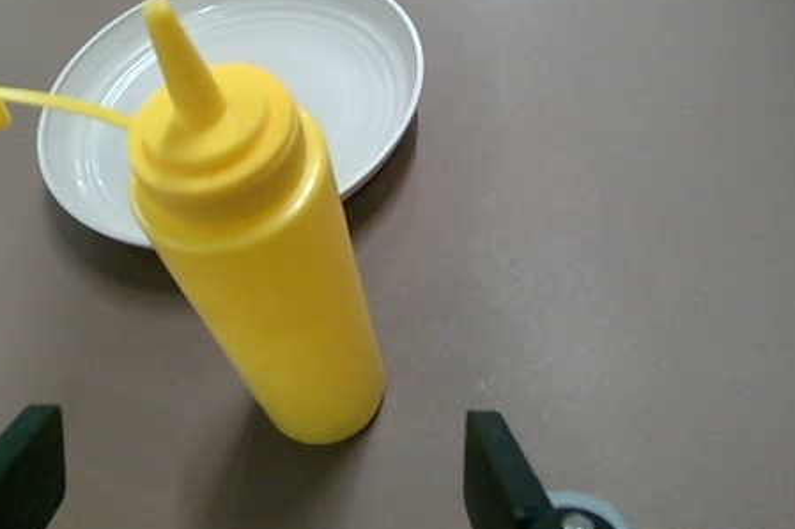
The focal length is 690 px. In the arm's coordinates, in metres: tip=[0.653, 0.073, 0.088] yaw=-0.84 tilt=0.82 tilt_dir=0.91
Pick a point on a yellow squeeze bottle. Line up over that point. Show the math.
Yellow squeeze bottle: pixel (257, 264)
Spot straight below the gripper: (333, 514)
Gap right in the picture ≈ 0.006 m (as if seen from straight overhead; perspective puts the point's pixel left of the landing spot)
Gap up in the picture ≈ 0.022 m
Picture right, in the arm's axes = (cos(yaw), sin(yaw)) = (cos(-0.84), sin(-0.84)) = (0.667, -0.745)
Picture up, in the arm's axes = (-sin(yaw), cos(yaw)) = (0.745, 0.667)
Move = gap right × picture right + gap up × picture up = 0.006 × (0.667, -0.745) + 0.022 × (0.745, 0.667) = (0.020, 0.010) m
Target = tip + move = (0.653, 0.073) + (0.020, 0.010) = (0.673, 0.083) m
Length of the move = √(0.020² + 0.010²) = 0.022 m
Lined up already (within 0.02 m)? 0.022 ≥ 0.02, so no
